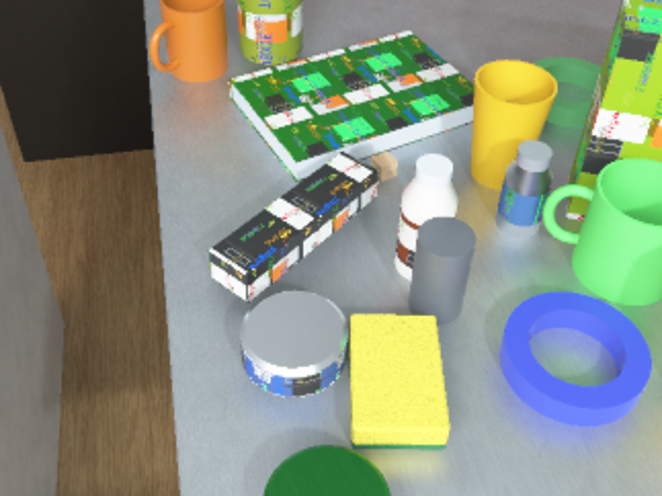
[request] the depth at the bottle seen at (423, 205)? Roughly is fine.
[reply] 646 mm
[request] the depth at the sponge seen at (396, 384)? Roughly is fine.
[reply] 596 mm
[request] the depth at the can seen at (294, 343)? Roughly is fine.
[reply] 611 mm
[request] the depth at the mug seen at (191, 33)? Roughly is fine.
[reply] 871 mm
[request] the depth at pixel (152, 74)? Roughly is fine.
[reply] 925 mm
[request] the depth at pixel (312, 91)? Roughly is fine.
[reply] 865 mm
